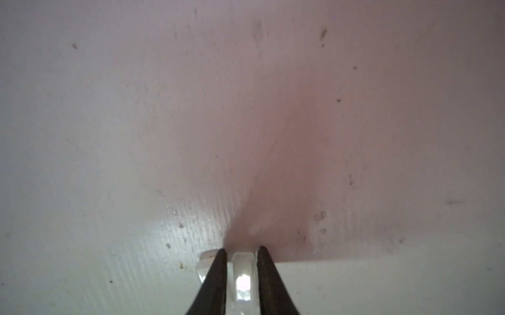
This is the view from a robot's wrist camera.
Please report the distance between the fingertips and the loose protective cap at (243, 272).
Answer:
Straight-line range from the fingertips to the loose protective cap at (243, 272): 0.8 centimetres.
